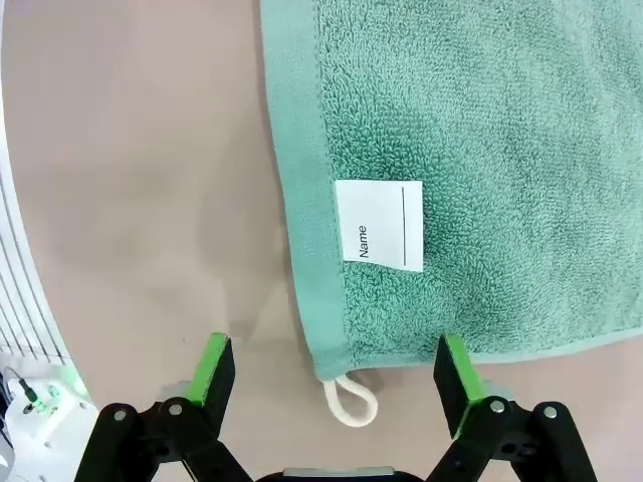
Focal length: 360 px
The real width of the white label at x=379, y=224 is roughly 30 mm.
